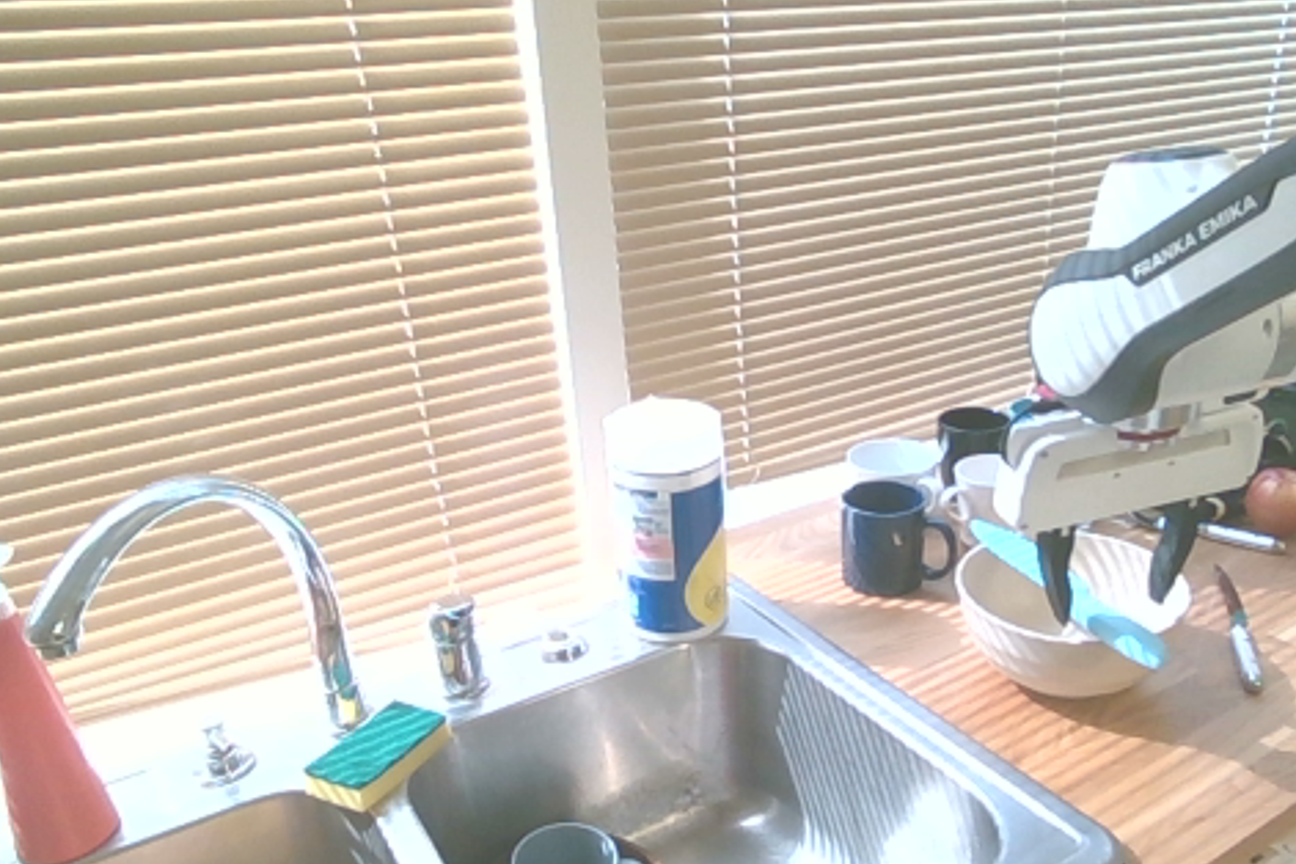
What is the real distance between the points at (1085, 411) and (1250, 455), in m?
0.251
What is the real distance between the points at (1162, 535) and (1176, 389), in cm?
26.2
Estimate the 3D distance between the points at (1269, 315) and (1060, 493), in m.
0.204
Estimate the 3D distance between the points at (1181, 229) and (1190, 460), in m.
0.299
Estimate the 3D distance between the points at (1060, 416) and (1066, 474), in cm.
4.1
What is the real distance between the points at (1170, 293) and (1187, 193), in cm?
14.7
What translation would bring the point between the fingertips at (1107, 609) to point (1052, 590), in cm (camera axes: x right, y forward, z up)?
-5.2, -2.8, 1.8
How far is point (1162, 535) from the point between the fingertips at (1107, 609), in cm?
7.1
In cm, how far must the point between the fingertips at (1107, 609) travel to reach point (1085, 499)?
12.5
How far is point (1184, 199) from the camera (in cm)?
65.4
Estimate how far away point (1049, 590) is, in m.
0.830
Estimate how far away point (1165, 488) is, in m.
0.788
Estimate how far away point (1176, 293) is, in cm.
53.9
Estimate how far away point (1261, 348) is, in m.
0.604
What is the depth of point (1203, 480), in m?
0.794
